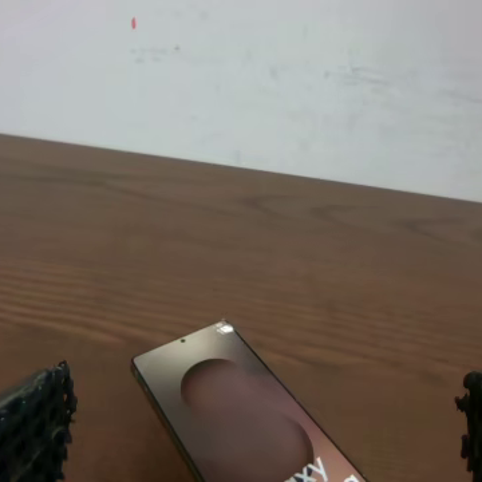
Tell me whether the phone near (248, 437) is left or right of the end effector. Answer in a sentence.
=> In this image, the phone sits on the gripper's left.
What forward distance along the gripper's axis separates the fingertips from the phone? Give it in mm. Answer in a sentence.
=> The approach-axis offset between the TCP and the phone is 109 millimetres.
If I want the jaws centered on the phone vertically in the wrist view, how far up or down do I go? Give it in mm. Answer in a sentence.
=> Measured in the wrist cam image, the phone's vertical distance from the end effector's aim line is 145 millimetres down.
